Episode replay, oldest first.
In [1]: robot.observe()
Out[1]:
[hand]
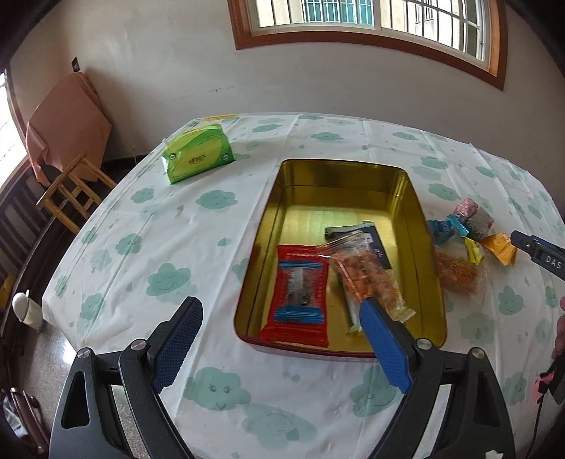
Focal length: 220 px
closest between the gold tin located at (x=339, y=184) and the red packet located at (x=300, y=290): The red packet
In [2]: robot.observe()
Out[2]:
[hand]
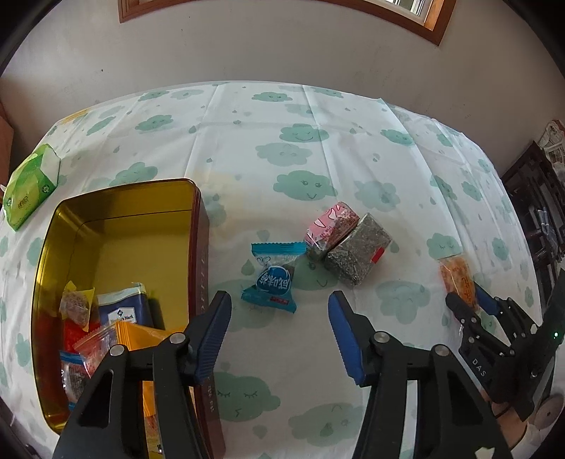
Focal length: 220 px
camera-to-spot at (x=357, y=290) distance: 184 millimetres
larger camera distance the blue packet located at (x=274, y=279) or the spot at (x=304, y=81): The spot at (x=304, y=81)
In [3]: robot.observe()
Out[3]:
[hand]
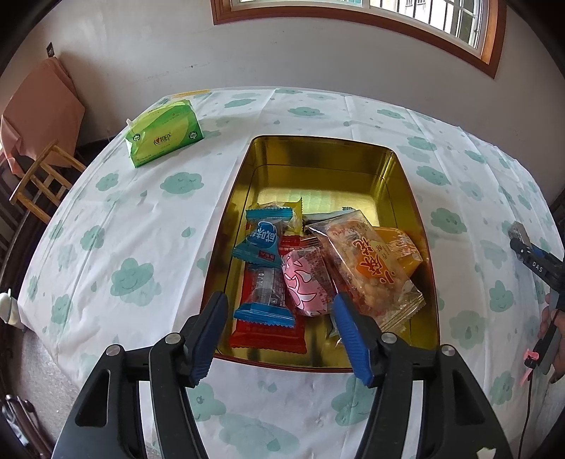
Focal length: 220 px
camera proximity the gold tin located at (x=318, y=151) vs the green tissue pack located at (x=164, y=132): The gold tin
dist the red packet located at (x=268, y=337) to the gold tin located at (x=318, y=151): 213 millimetres
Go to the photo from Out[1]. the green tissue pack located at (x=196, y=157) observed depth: 353 millimetres
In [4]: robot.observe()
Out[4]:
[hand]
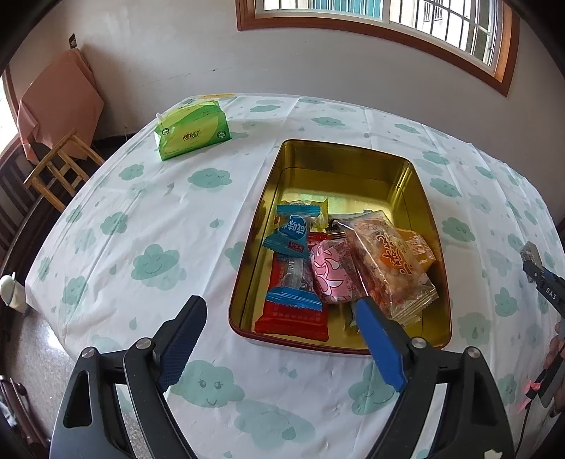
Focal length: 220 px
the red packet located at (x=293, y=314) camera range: 174 millimetres
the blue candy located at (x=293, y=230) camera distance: 192 millimetres
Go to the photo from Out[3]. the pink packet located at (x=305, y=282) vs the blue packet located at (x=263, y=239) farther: The blue packet
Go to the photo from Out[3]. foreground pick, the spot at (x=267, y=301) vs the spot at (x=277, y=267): The spot at (x=267, y=301)
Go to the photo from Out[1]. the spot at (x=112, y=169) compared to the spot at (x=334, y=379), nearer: The spot at (x=334, y=379)
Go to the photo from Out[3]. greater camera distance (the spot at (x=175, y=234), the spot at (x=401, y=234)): The spot at (x=175, y=234)
